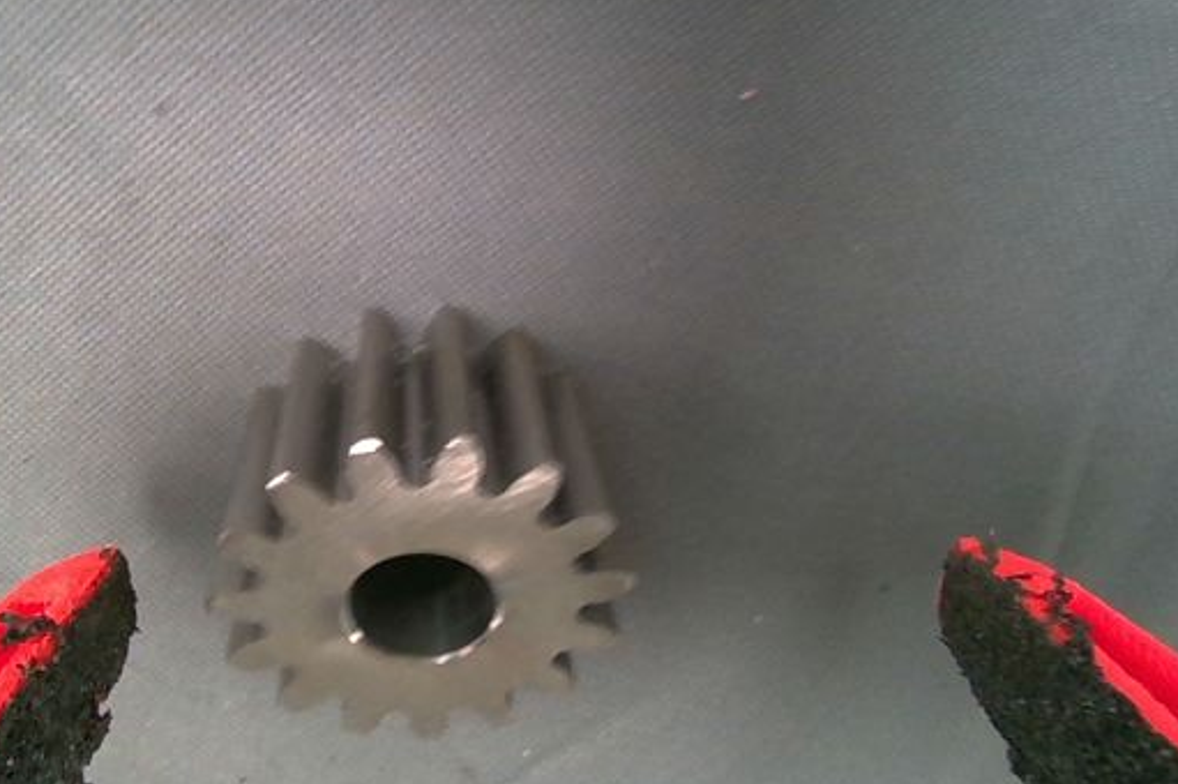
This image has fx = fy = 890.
* **width of the smaller gear (inches):** 1.5
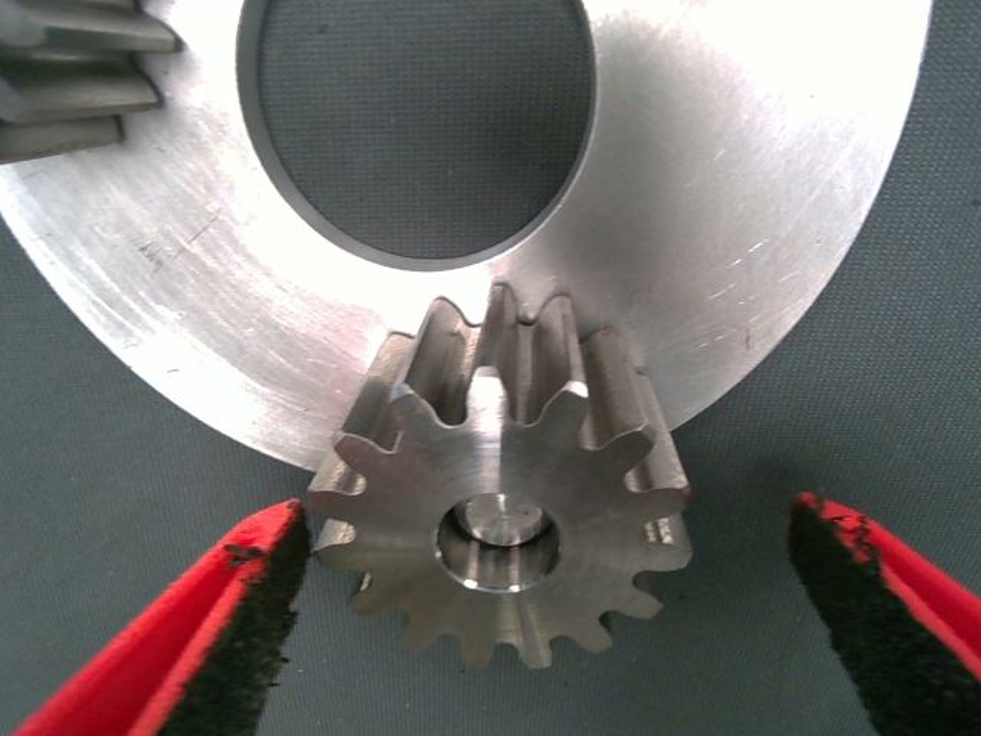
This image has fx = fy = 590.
* **width of the larger gear (inches):** 2.0
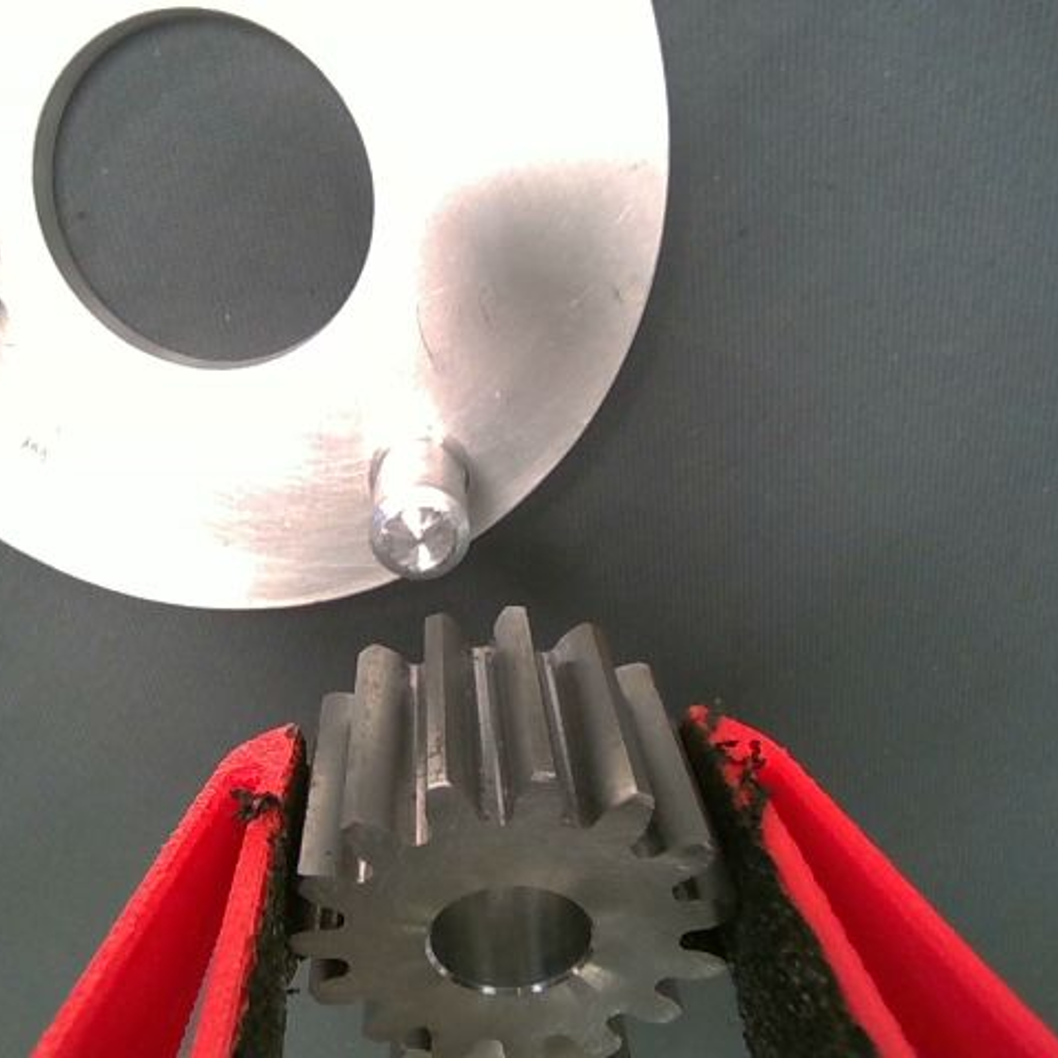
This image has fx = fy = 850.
* **width of the bare short peg (inches):** 0.5
